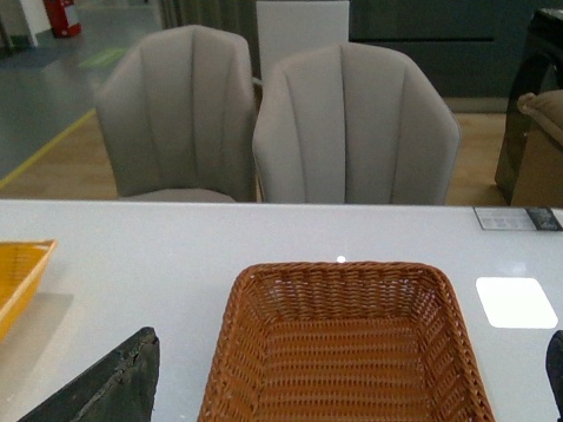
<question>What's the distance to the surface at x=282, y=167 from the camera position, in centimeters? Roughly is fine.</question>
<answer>around 106 centimeters</answer>
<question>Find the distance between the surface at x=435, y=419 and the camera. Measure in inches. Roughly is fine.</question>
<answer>around 17 inches</answer>
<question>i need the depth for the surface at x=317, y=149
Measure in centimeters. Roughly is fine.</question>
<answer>around 110 centimeters</answer>
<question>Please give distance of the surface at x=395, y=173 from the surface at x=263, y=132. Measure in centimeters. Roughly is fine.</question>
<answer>around 33 centimeters</answer>
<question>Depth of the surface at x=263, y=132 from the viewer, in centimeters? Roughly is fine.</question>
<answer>around 102 centimeters</answer>
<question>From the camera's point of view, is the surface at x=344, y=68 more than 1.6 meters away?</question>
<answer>no</answer>
